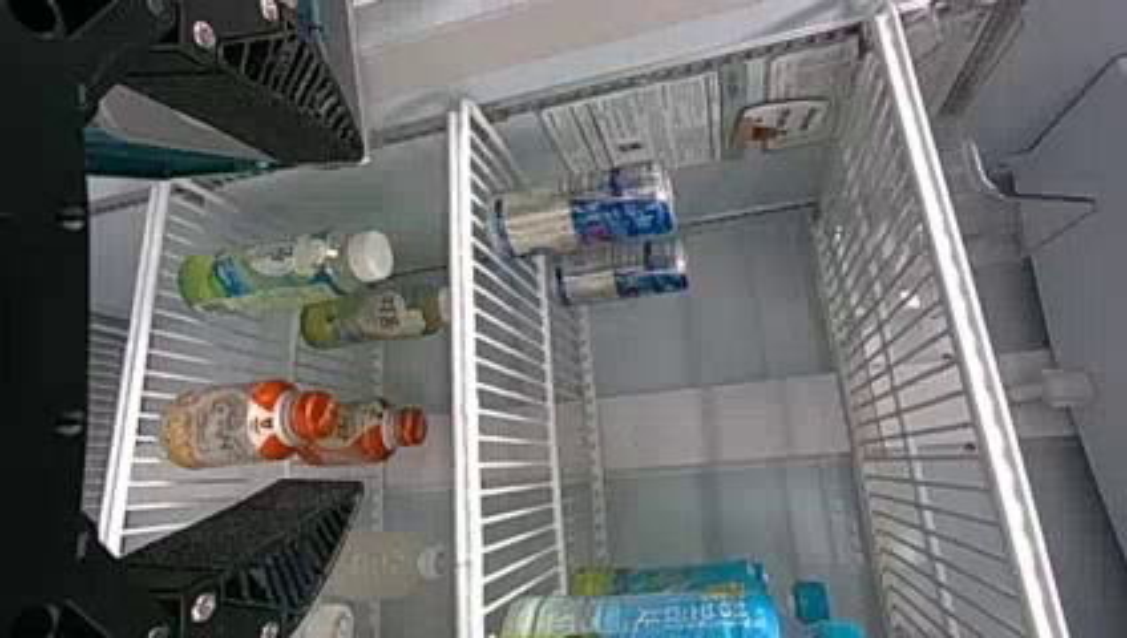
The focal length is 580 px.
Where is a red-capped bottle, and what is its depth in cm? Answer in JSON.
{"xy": [232, 424], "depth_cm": 43.2}
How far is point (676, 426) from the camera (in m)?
0.65
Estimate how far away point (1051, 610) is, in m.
0.26
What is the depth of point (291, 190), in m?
0.55
